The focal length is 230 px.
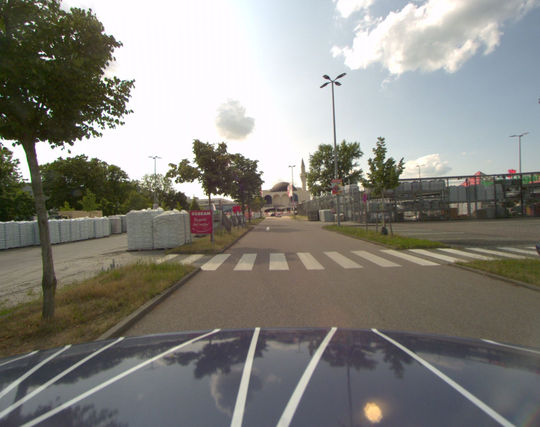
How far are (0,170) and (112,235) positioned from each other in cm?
4865

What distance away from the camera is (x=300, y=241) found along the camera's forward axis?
12.9m

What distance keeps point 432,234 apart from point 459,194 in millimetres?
16188

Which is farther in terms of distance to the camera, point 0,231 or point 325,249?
point 0,231

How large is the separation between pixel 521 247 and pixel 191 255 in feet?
41.9

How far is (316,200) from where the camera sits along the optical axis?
4948cm

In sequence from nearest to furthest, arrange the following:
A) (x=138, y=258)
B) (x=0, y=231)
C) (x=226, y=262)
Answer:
(x=226, y=262), (x=138, y=258), (x=0, y=231)

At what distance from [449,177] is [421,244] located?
69.9ft

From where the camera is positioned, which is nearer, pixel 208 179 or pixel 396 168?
pixel 208 179

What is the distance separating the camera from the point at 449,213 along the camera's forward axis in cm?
2565

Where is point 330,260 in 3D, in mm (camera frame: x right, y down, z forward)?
(2034, 1594, 7858)

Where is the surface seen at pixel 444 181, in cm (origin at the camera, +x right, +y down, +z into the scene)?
(1886, -345, 2574)

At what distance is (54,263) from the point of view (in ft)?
29.8

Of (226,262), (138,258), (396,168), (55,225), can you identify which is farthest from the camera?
(55,225)

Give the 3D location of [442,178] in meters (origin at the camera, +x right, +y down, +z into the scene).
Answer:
(18.49, -3.79, 25.56)

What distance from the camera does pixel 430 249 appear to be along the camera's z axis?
870 cm

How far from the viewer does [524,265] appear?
5.79 metres

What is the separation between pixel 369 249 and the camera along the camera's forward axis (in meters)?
9.52

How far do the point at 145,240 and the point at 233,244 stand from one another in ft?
13.7

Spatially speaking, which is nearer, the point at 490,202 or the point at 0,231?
the point at 0,231

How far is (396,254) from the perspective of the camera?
8.45 m

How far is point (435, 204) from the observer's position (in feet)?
83.4

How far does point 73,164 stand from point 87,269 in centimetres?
7997
